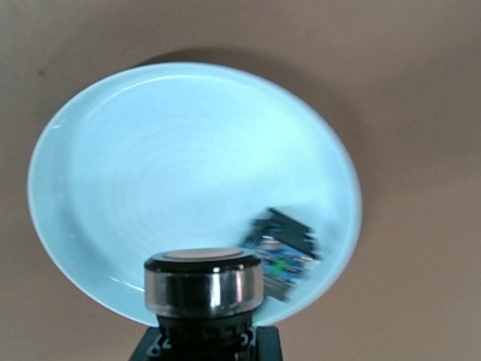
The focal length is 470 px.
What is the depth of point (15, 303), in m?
0.332
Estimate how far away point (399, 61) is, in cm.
23.4
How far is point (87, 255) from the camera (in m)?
0.294
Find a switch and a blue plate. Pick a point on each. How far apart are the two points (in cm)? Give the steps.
Switch: pixel (203, 299), depth ≈ 12.5 cm
Blue plate: pixel (129, 172), depth ≈ 26.8 cm
Difference in the image plane ≈ 6.5 cm
Depth difference = 26.8 - 12.5 = 14.3 cm
Straight-line distance = √(difference in the image plane² + depth difference²) = √(6.5² + 14.3²) = 15.7 cm
